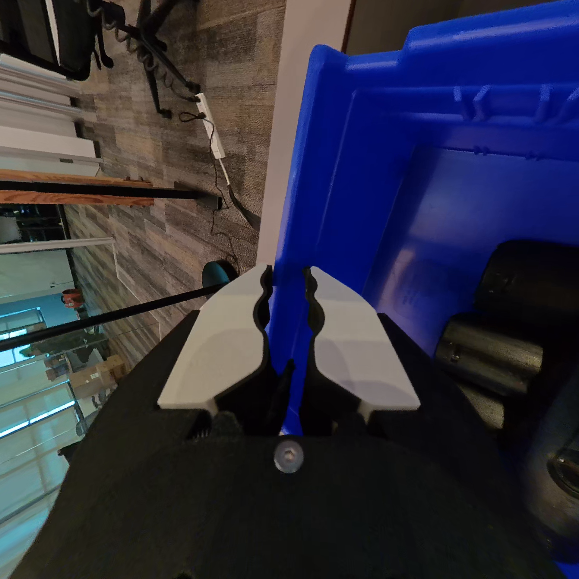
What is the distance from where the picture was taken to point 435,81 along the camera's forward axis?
0.09 m

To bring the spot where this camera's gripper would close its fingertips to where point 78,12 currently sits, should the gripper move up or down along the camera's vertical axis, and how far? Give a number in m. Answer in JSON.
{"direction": "up", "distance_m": 1.133}

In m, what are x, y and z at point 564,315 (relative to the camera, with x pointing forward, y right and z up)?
(0.116, 0.131, -0.013)

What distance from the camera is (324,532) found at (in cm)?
4.0

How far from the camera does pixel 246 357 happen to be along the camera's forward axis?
0.07 metres

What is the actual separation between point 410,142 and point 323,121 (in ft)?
0.24

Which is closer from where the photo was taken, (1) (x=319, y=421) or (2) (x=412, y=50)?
(2) (x=412, y=50)

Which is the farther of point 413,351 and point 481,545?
point 413,351

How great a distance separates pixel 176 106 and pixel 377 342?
2.11 metres

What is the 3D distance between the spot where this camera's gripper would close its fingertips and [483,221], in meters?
0.12

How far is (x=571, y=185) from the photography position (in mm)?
117

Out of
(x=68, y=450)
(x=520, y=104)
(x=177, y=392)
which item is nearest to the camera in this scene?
(x=177, y=392)

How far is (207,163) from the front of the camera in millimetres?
1526

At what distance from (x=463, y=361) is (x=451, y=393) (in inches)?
4.06

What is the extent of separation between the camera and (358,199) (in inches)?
5.81

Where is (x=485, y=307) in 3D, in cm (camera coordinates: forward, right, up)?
(14.0, 11.3, -1.0)

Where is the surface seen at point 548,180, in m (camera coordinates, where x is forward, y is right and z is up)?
(0.122, 0.130, 0.055)

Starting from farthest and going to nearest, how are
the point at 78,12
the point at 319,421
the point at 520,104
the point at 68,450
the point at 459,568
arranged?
the point at 78,12 → the point at 68,450 → the point at 319,421 → the point at 520,104 → the point at 459,568

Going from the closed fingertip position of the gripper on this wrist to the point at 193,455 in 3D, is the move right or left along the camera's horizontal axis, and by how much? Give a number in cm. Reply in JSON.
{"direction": "left", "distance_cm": 2.0}

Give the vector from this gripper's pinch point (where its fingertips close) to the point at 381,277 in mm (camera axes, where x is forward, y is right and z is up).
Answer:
(50, 72, -1)

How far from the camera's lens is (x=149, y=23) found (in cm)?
127.7

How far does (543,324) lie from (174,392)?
17.0 cm

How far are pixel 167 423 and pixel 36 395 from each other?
6.85 m

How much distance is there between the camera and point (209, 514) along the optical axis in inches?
1.64

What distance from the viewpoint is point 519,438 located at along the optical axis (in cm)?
12.4

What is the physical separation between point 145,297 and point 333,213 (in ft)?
10.92

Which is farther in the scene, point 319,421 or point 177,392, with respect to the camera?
point 319,421
